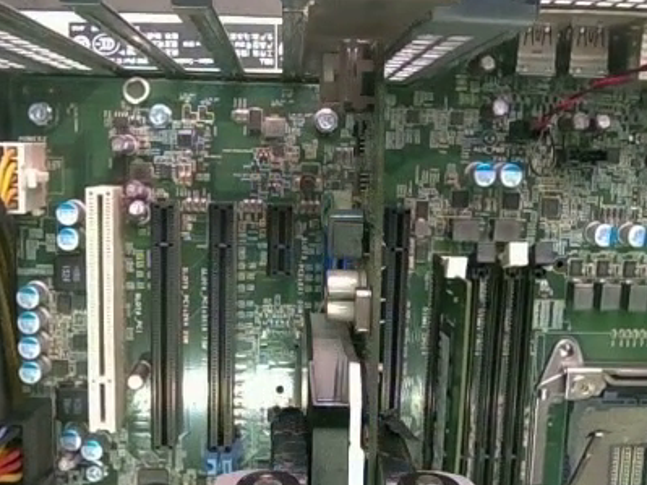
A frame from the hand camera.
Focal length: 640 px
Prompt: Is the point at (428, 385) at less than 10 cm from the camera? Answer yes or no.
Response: No

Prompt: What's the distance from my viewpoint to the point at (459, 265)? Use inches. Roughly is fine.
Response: I'd estimate 9 in.

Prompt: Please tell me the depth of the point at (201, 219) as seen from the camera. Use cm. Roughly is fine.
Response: Roughly 23 cm.

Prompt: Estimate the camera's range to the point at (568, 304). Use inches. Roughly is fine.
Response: Close to 9 in.

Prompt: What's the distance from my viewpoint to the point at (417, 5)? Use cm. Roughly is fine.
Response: It's about 12 cm away.

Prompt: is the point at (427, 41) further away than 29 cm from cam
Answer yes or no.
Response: No

